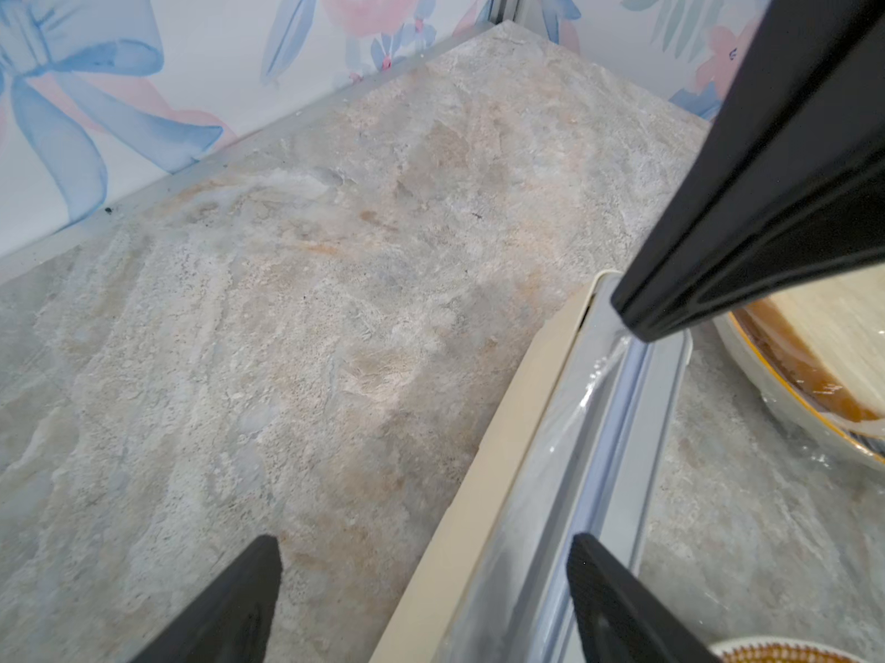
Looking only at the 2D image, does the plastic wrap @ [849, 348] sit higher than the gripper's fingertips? yep
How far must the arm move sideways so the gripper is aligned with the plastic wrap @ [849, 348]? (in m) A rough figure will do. right by 0.24 meters
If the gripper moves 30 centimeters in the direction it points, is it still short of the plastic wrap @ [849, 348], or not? nope
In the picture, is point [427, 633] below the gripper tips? yep
